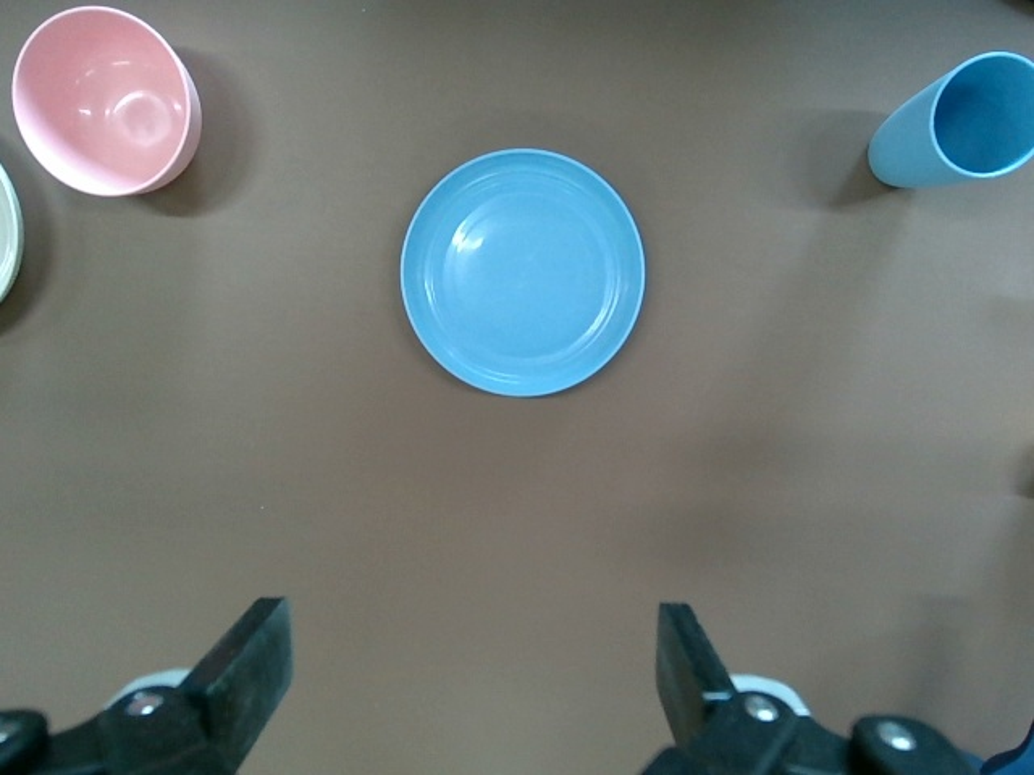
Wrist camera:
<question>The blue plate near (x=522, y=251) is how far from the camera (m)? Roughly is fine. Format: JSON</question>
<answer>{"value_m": 0.53}</answer>
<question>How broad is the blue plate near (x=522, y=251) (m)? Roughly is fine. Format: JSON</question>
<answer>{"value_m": 0.20}</answer>
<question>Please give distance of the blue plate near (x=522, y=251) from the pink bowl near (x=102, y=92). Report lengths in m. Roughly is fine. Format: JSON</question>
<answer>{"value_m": 0.37}</answer>
